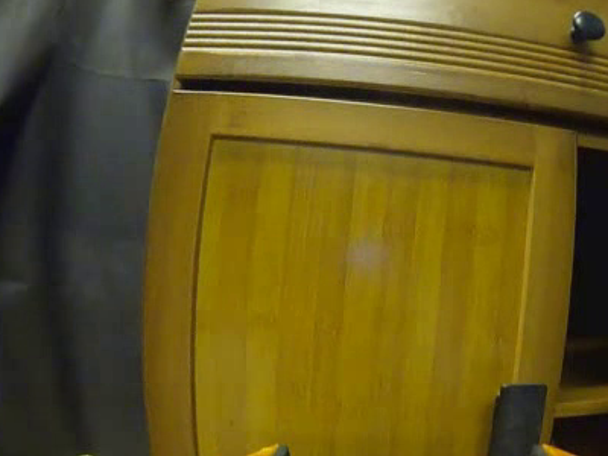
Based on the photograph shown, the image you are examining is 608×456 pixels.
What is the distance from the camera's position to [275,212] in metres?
0.275

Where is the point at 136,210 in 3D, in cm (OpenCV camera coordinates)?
(-25.5, -2.9, 70.1)

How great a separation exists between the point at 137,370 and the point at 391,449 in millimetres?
543

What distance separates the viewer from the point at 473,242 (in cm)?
27.2

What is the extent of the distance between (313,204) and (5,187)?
0.547 metres

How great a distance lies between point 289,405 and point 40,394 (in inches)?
22.42

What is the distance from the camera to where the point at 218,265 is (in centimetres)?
27.3

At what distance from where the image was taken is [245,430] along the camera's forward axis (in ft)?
0.886

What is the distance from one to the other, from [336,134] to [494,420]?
21.1cm

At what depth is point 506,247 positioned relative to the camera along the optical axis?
0.272m

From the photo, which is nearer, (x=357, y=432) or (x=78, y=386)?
(x=357, y=432)

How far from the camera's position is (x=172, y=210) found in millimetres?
272

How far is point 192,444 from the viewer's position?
0.266 m

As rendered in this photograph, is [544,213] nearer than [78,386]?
Yes

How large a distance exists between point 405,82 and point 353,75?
3.1cm

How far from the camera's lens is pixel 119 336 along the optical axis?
69.6 centimetres

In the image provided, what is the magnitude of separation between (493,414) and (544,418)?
35 mm

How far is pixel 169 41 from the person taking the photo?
70.1 cm

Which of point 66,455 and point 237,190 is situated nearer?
point 237,190

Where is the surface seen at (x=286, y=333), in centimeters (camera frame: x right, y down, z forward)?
(-1.2, 6.8, 27.2)

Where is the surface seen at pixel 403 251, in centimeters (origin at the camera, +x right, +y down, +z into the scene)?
(5.7, 1.5, 27.3)
